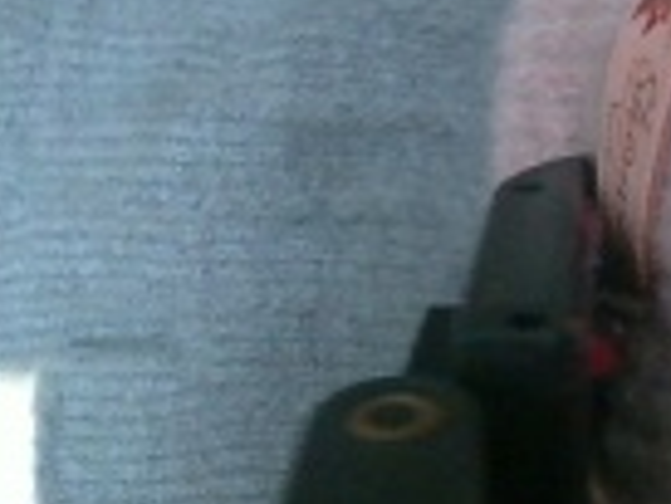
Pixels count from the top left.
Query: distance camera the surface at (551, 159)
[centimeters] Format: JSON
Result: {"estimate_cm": 11.2}
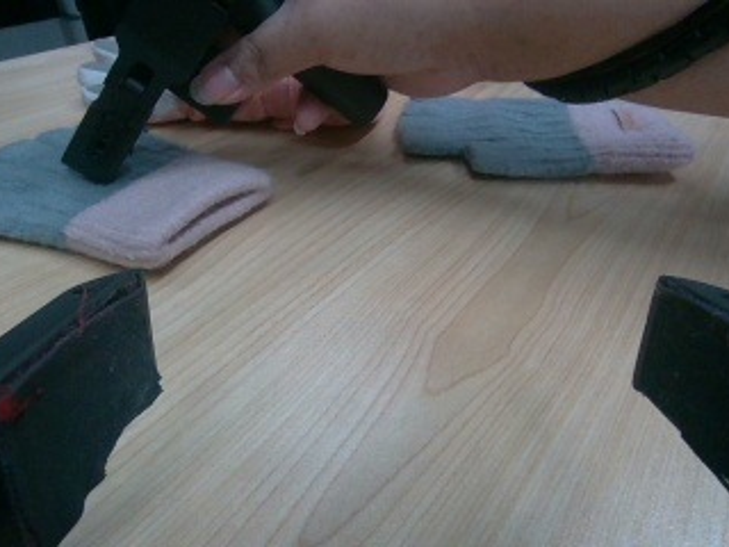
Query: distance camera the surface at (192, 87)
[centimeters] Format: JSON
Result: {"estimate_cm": 20.5}
